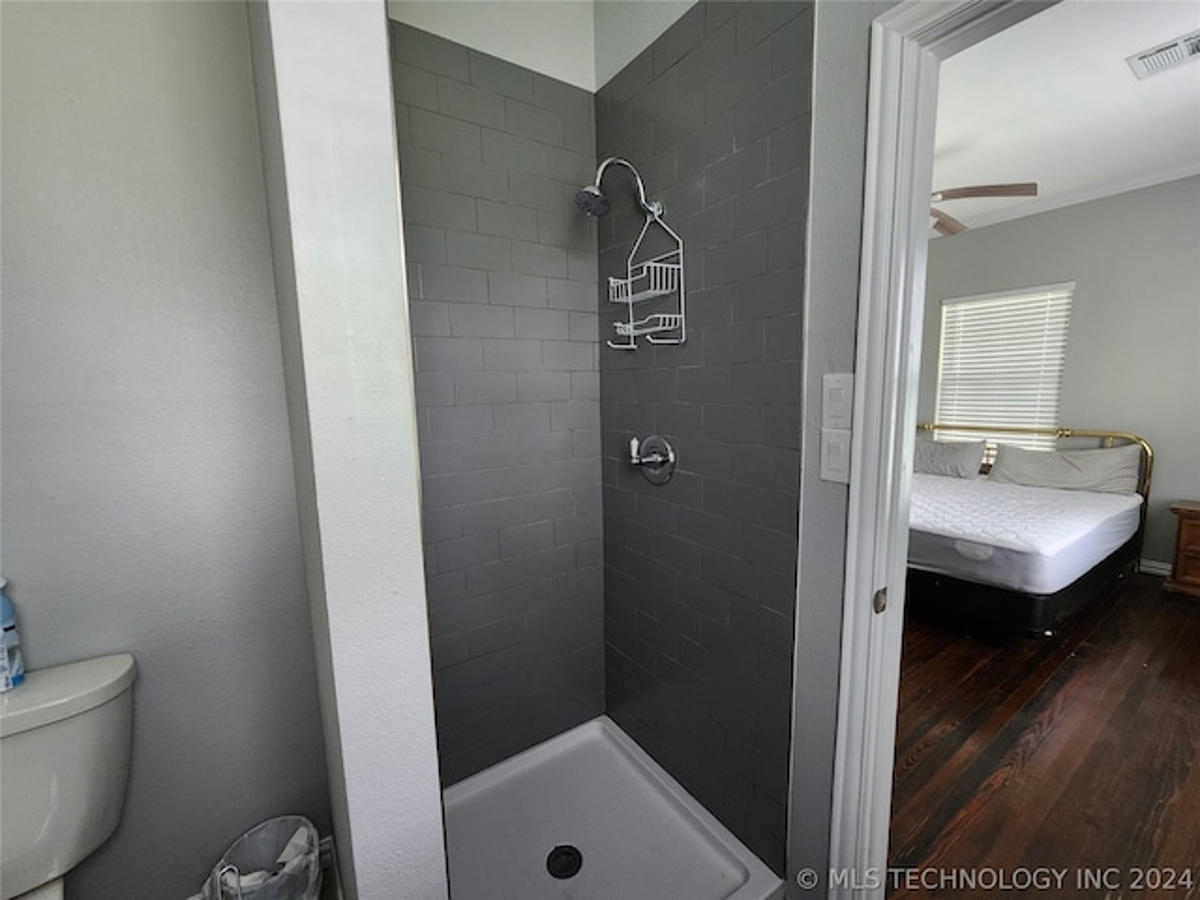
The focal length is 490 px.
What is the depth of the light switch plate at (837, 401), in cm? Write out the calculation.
Edge pixels: (837, 373), (837, 429)
Physical span ≈ 12.3 cm
Span in the image = 429 - 373 = 56 px
Depth = focal length · physical span / span in the image = 490 · 12.3 / 56 = 107.6 cm
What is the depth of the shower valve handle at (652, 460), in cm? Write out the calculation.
Edge pixels: (653, 435), (653, 485)
Physical span ≈ 16.7 cm
Span in the image = 485 - 435 = 50 px
Depth = focal length · physical span / span in the image = 490 · 16.7 / 50 = 163.7 cm
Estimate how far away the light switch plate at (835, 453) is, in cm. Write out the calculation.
Edge pixels: (836, 429), (834, 483)
Physical span ≈ 12.1 cm
Span in the image = √((836 - 834)² + (483 - 429)²) = 54 px
Depth = focal length · physical span / span in the image = 490 · 12.1 / 54 = 109.8 cm
